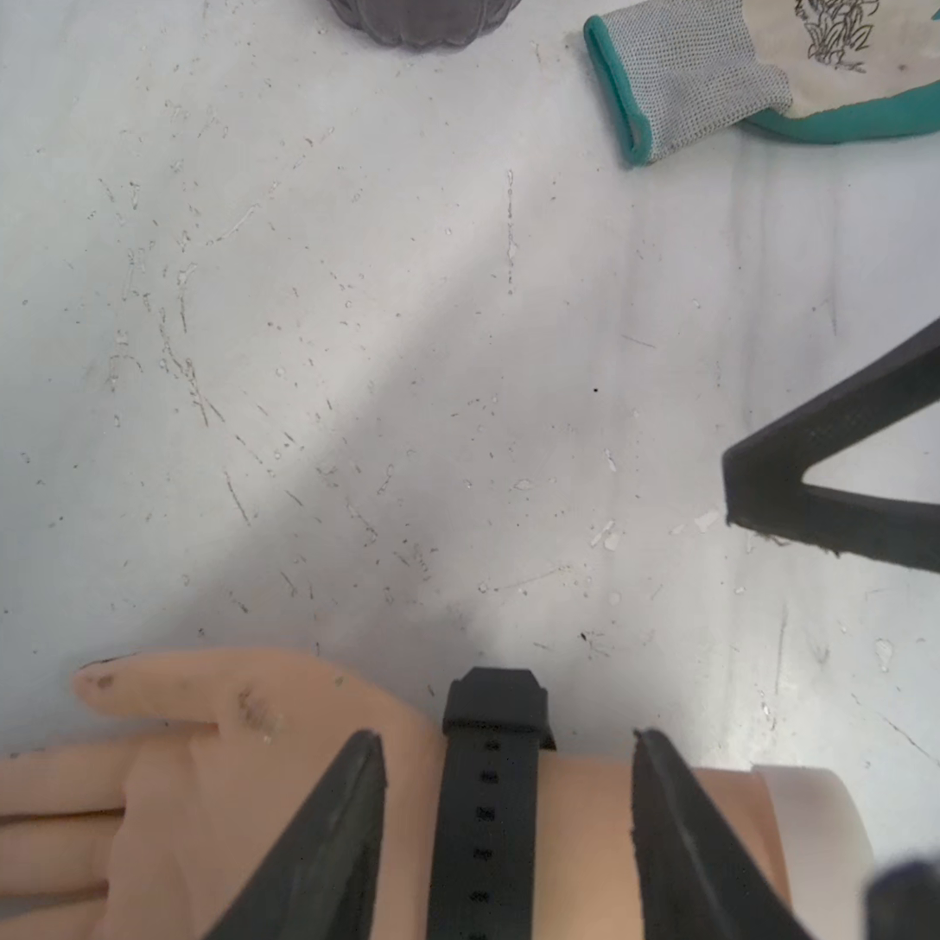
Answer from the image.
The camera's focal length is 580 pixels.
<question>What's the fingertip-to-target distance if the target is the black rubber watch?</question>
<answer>4.9 cm.</answer>
